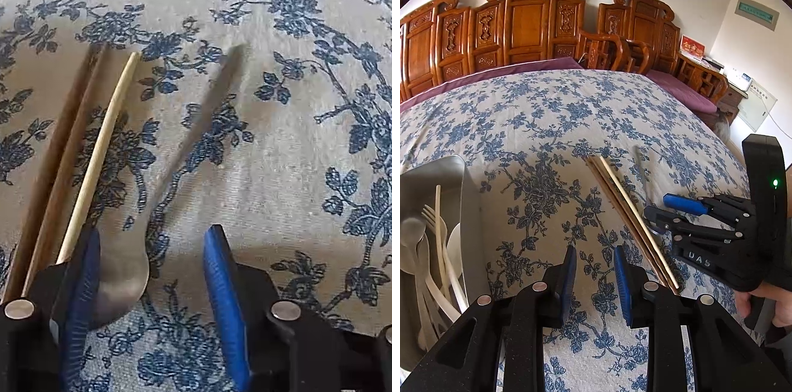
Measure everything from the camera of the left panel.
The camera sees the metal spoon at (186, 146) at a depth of 15.5 cm.
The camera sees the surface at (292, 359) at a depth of 6.9 cm.
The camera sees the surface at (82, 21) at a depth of 19.5 cm.
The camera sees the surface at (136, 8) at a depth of 20.1 cm.
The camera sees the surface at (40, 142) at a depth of 15.5 cm.
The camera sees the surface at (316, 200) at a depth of 14.4 cm.
